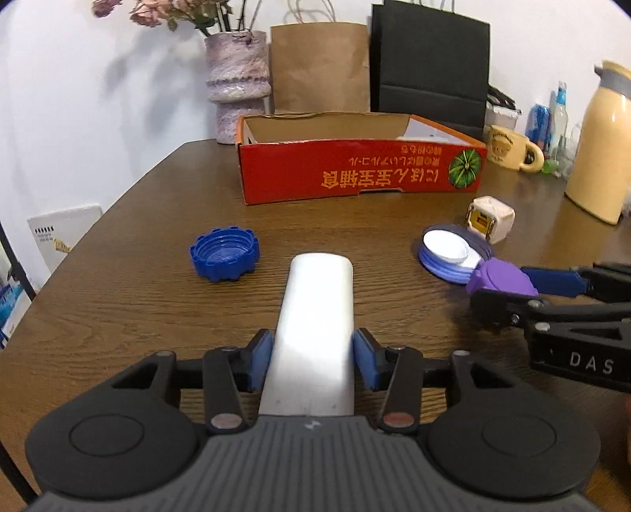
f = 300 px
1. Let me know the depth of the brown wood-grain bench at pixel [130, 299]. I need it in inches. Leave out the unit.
7.7
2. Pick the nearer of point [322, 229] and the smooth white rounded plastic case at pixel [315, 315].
smooth white rounded plastic case at pixel [315, 315]
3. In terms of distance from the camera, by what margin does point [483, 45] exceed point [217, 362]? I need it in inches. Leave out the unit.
13.0
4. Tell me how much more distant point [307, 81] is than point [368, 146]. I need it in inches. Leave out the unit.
8.9
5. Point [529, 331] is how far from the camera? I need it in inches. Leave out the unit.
4.2
